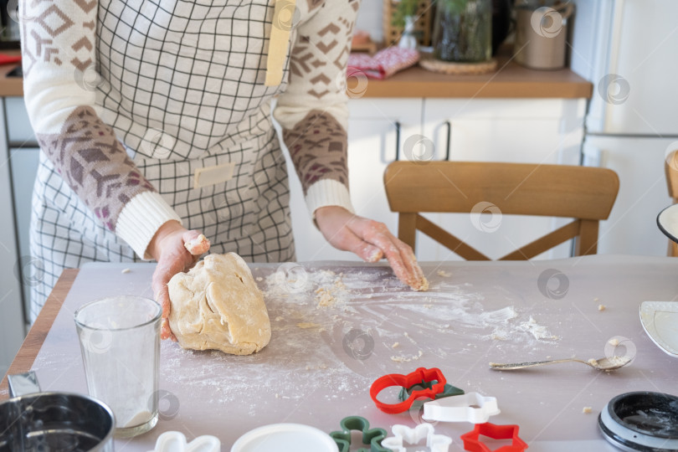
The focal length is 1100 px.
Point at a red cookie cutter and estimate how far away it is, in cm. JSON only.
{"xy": [408, 383], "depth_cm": 131.4}
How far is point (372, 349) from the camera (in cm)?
141.9
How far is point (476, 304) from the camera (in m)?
1.55
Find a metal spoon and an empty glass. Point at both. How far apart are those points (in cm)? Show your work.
Metal spoon: pixel (590, 362), depth ≈ 137.3 cm
Empty glass: pixel (123, 357), depth ≈ 122.5 cm
Difference in the image plane ≈ 55.4 cm
Depth difference = 137.3 - 122.5 = 14.8 cm
Distance = √(difference in the image plane² + depth difference²) = √(55.4² + 14.8²) = 57.3 cm
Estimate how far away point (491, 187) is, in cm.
196.9
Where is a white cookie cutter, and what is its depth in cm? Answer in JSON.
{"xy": [461, 408], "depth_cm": 125.2}
